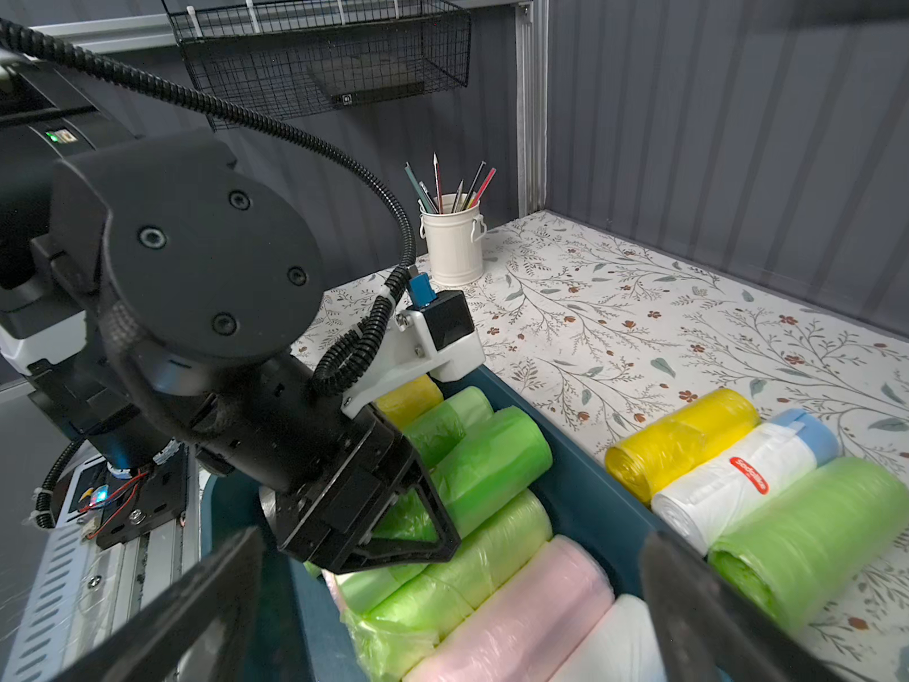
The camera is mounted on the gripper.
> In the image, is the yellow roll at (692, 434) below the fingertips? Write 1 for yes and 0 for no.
0
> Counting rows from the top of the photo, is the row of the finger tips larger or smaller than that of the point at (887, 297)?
larger
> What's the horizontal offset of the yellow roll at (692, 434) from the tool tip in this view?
19.2 centimetres right
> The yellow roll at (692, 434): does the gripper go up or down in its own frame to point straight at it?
down
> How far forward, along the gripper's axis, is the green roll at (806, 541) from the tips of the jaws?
roughly 9.6 centimetres
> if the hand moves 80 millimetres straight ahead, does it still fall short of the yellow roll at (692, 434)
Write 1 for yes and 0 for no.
1
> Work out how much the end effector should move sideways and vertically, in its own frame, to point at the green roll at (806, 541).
21.5 centimetres right / 12.2 centimetres down
